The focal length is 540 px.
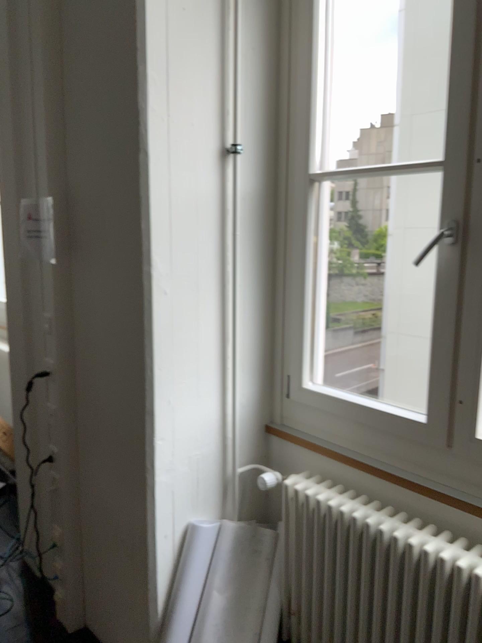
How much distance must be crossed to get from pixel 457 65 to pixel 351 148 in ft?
2.41

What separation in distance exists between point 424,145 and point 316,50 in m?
0.49

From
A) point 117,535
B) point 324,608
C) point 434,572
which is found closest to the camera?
point 434,572

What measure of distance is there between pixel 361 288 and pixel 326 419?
26.5 inches

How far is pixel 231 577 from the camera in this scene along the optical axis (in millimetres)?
1844

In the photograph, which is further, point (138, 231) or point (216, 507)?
point (216, 507)

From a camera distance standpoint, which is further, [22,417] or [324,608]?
[22,417]

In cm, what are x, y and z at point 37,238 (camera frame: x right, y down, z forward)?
(-87, -32, 232)

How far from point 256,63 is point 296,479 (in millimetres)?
1395

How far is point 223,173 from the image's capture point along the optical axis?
68.3 inches

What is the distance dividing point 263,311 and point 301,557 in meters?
0.85

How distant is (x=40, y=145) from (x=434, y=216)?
152 centimetres

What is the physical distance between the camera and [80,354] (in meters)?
2.04

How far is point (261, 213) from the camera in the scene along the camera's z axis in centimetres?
187

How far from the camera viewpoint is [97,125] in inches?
71.3

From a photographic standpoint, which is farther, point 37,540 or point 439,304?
point 37,540

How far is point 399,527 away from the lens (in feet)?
5.05

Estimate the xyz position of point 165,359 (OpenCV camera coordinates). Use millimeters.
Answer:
(-231, 139, 1682)

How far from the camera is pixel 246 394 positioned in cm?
192

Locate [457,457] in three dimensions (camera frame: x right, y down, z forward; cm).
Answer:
(62, 41, 154)

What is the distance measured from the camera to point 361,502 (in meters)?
1.68

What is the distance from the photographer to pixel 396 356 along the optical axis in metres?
3.43

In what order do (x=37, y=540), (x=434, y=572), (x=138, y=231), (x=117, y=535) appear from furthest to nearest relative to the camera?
(x=37, y=540)
(x=117, y=535)
(x=138, y=231)
(x=434, y=572)
